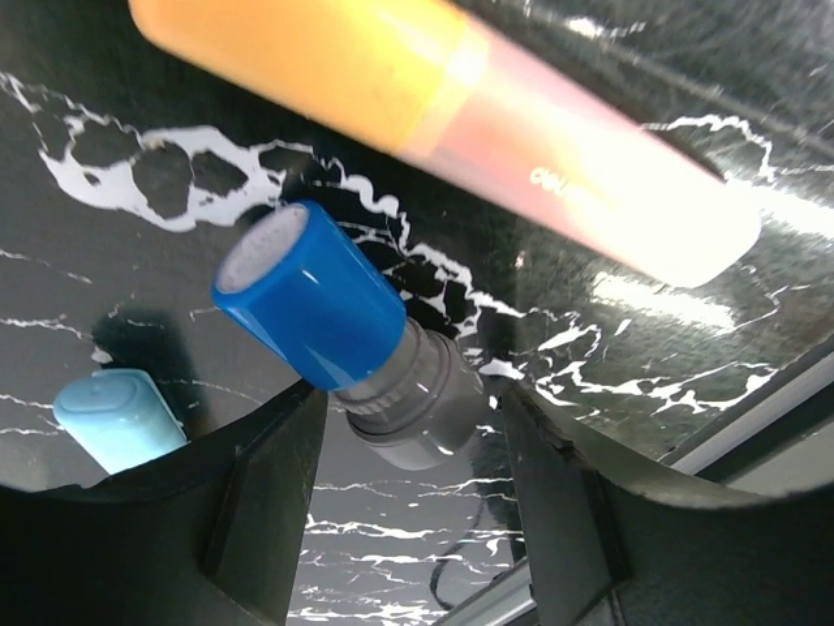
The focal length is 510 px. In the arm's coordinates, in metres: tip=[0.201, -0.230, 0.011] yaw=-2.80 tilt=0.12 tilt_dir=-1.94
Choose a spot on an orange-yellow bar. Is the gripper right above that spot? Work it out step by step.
Orange-yellow bar: pixel (443, 104)
Going straight down, the gripper lands at: (412, 383)
Gap right in the picture ≈ 0.003 m
Gap up in the picture ≈ 0.088 m
Picture right, in the arm's axes = (cos(yaw), sin(yaw)) = (cos(-2.80), sin(-2.80)) = (-0.942, -0.335)
Picture up, in the arm's axes = (-sin(yaw), cos(yaw)) = (0.335, -0.942)
Move = gap right * picture right + gap up * picture up = 0.003 * (-0.942, -0.335) + 0.088 * (0.335, -0.942) = (0.027, -0.084) m
New position = tip + move = (0.201, -0.230) + (0.027, -0.084) = (0.228, -0.314) m
Distance to move = sqrt(0.027^2 + (-0.084)^2) = 0.088 m
Lined up (within 0.02 m)? 0.088 >= 0.02, so no
